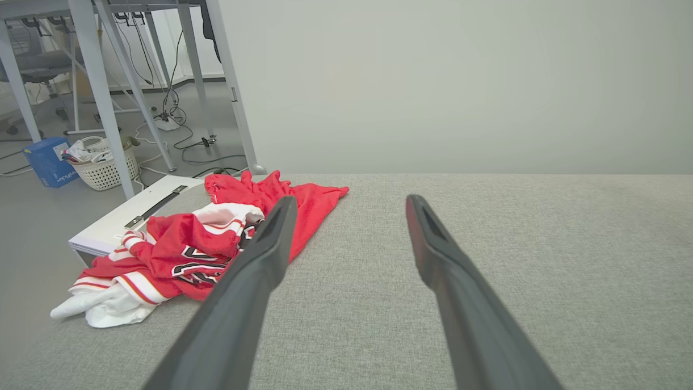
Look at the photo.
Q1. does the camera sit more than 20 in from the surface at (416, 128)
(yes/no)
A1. Yes.

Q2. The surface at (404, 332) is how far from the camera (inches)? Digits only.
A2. 9.4

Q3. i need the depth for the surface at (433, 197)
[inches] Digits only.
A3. 15.7

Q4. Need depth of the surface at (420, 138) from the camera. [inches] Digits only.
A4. 25.8

